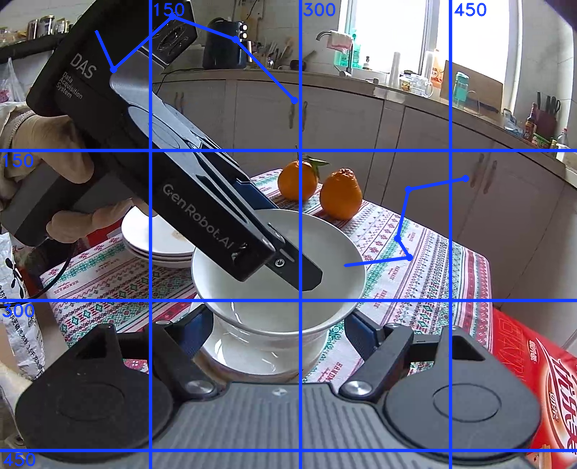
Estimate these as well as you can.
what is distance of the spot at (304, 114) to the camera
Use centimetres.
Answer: Approx. 110.5 cm.
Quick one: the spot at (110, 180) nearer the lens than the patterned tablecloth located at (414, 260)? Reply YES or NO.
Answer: YES.
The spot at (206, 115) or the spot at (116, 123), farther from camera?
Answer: The spot at (206, 115).
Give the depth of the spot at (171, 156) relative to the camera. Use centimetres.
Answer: Approx. 8.3 cm.
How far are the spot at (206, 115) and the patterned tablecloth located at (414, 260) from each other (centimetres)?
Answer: Approx. 141.6 cm.
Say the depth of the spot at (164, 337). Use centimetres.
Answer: Approx. 8.1 cm.
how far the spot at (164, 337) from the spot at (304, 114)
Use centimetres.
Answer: Approx. 121.1 cm.
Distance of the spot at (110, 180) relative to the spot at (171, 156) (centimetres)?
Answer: Approx. 5.8 cm.
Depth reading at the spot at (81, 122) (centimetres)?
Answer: Approx. 8.0 cm.
